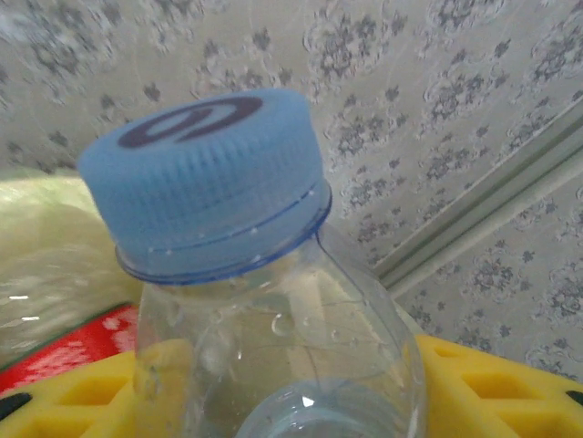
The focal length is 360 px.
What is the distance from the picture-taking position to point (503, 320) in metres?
0.396

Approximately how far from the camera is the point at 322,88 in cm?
27.7

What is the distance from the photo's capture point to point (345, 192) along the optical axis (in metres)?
0.388

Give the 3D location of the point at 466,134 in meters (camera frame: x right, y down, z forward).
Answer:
(0.170, -0.083, 0.345)

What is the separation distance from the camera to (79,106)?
0.254 metres

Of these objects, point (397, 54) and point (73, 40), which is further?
point (397, 54)

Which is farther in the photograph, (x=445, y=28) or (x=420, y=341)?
(x=445, y=28)

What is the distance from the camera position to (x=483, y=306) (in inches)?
16.52

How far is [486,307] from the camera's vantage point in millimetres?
415

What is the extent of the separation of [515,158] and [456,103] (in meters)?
0.123

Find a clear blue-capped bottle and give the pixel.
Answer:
(273, 310)

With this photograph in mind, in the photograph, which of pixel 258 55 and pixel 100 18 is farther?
pixel 258 55

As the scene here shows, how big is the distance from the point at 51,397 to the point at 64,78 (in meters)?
0.241

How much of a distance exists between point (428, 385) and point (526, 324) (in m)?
0.378

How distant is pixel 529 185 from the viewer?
38.0cm

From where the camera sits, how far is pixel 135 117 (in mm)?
269

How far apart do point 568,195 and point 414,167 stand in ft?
0.514

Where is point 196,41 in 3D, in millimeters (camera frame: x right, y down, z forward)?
(-63, -117, 232)
